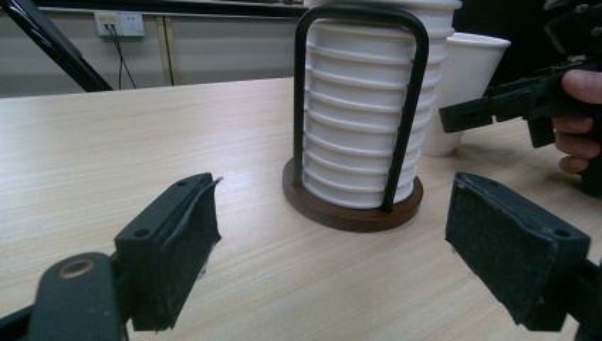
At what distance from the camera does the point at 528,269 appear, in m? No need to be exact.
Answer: Close to 0.07 meters.
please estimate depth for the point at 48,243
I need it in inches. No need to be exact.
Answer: About 7 inches from the camera.
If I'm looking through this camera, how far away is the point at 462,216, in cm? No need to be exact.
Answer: Maybe 9 centimeters.
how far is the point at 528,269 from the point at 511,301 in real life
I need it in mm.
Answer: Straight line: 11 millimeters.
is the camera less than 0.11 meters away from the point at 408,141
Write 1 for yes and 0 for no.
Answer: 0
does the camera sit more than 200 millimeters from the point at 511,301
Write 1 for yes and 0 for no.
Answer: 0
